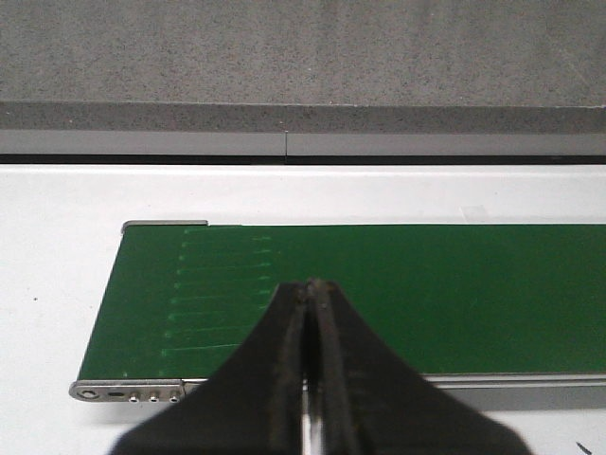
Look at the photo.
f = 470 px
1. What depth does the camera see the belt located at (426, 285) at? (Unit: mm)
405 millimetres.
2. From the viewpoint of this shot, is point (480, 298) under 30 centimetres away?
No.
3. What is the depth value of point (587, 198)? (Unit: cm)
58.3 centimetres.
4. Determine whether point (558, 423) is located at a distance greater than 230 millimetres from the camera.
Yes.
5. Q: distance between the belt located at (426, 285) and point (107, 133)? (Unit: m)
0.412 metres.
